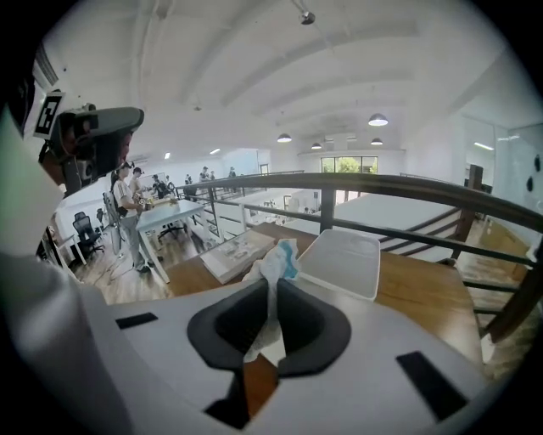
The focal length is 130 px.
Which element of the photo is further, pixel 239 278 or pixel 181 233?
pixel 181 233

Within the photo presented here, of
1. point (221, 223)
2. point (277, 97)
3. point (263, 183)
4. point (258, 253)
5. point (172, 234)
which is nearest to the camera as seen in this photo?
point (258, 253)

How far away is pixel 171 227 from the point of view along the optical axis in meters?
2.63

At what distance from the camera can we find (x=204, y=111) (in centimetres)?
382.2

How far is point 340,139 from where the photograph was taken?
212.01 inches

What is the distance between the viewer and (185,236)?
2.52m

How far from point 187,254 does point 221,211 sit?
1474mm

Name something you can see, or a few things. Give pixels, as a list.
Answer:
- lid (344, 262)
- packet (277, 262)

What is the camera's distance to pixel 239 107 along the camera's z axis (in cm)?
401.6

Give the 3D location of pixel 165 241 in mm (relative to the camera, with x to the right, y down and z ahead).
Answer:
(-2339, 566, 2303)

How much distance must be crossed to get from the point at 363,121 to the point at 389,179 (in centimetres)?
671.2

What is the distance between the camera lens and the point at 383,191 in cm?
40.4

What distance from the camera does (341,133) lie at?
17.096 feet

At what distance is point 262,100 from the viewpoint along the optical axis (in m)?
3.77

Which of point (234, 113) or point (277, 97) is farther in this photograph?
point (234, 113)

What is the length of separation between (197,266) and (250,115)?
6.37 metres

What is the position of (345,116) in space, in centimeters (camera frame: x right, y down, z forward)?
(319.8, -433.6, 432.0)

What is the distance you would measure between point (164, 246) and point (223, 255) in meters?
2.61
